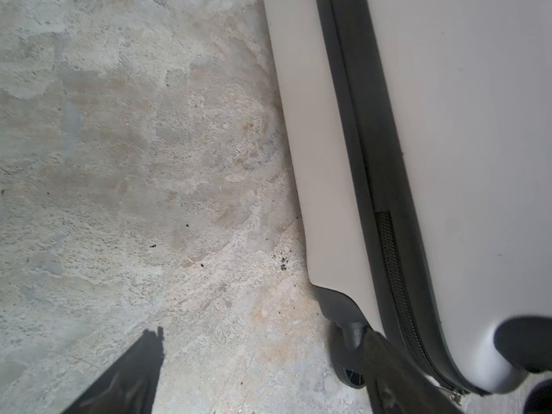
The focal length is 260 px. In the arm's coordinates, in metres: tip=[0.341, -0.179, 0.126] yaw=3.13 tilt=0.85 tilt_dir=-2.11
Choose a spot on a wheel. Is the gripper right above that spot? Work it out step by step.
Wheel: pixel (344, 357)
Spot straight below the gripper: (178, 304)
Offset right in the image ≈ 0.144 m
Offset up in the image ≈ -0.049 m
Image right, in the arm's axes = (cos(yaw), sin(yaw)) = (cos(3.13), sin(3.13)) = (-1.000, 0.012)
Image up, in the arm's axes = (-sin(yaw), cos(yaw)) = (-0.012, -1.000)
Move = offset right × image right + offset up × image up = 0.144 × (-1.000, 0.012) + (-0.049) × (-0.012, -1.000) = (-0.143, 0.051) m
New position = tip + move = (0.341, -0.179) + (-0.143, 0.051) = (0.198, -0.128) m
Length of the move = √((-0.143)² + 0.051²) = 0.152 m
Lined up (within 0.02 m)? 0.152 ≥ 0.02, so no
